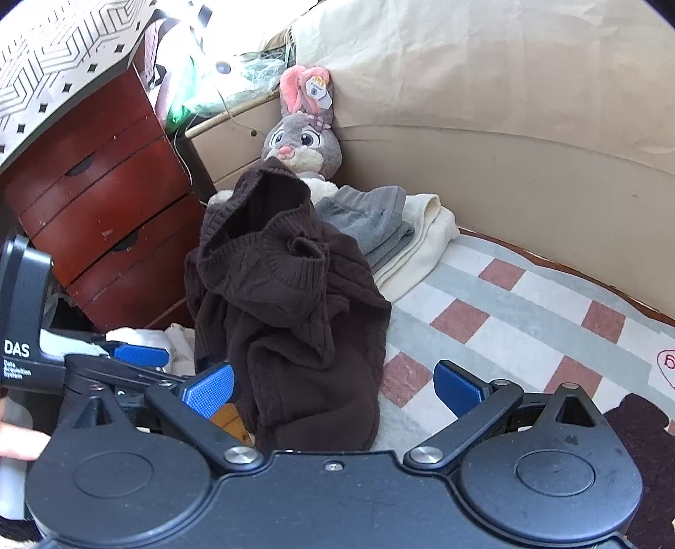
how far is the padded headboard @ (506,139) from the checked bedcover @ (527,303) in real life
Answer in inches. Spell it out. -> eleven inches
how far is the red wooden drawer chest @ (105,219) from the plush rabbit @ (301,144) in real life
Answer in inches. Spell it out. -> nineteen inches
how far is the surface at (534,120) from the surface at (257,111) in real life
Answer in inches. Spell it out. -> twenty-eight inches
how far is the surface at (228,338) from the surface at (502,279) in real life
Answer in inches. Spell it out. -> eighteen inches
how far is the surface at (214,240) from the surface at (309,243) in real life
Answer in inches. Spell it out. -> five inches
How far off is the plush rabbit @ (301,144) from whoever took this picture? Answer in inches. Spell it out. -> twenty-seven inches
